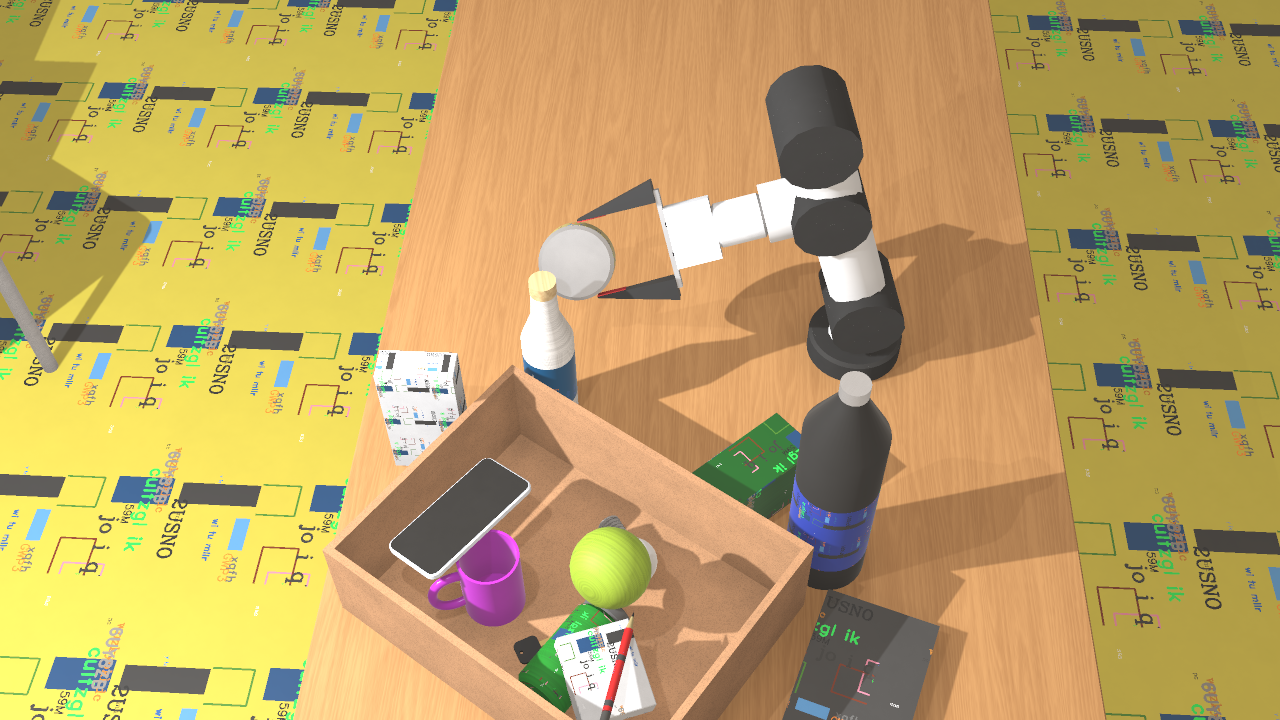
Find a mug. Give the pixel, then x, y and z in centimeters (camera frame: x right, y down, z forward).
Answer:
(486, 567), at (-16.7, 22.6, 149.4)

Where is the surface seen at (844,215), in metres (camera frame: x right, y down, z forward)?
(0.219, -0.155, 1.472)

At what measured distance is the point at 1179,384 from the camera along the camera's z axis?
262.5cm

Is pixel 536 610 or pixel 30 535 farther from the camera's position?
pixel 30 535

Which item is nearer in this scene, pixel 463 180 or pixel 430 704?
pixel 430 704

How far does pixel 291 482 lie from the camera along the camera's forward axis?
8.191ft

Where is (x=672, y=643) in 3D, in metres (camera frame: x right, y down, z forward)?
(0.034, 0.301, 1.457)

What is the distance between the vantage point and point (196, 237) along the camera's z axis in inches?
113.60

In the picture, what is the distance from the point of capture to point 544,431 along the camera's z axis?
158.6 centimetres

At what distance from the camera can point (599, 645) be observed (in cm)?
137.2

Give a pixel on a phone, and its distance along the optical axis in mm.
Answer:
(459, 518), 1445 mm

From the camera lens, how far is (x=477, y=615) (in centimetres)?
146.0

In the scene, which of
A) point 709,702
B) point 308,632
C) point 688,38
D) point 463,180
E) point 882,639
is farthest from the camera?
point 308,632

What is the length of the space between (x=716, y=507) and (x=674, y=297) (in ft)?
0.80

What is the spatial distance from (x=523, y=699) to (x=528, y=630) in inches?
6.56

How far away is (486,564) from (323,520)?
3.401ft

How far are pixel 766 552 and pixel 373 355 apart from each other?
4.639ft

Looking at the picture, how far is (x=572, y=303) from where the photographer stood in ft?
5.78

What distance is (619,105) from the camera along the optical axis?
2.00 meters
